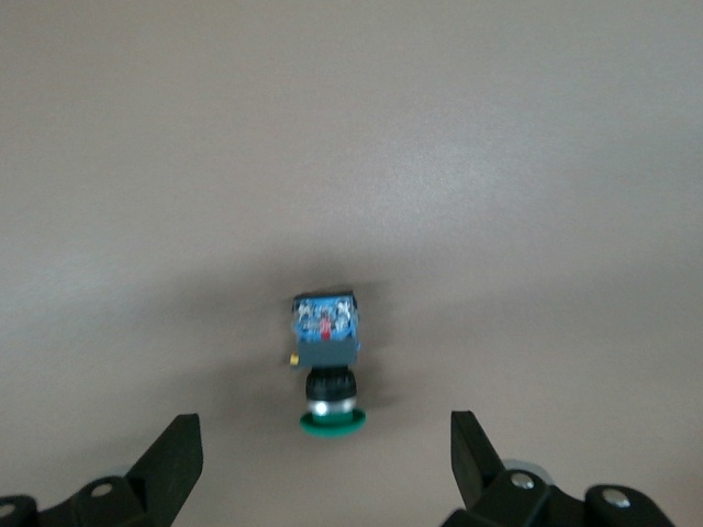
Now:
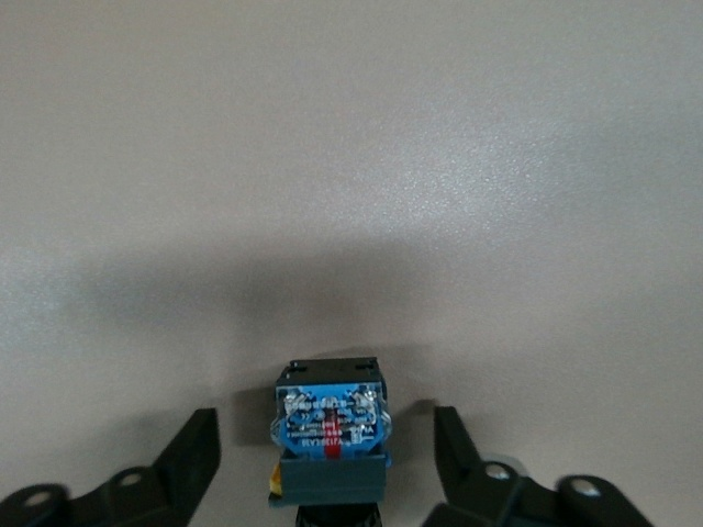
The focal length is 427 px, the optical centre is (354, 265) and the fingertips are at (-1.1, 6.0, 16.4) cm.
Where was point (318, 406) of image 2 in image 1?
[317, 310]
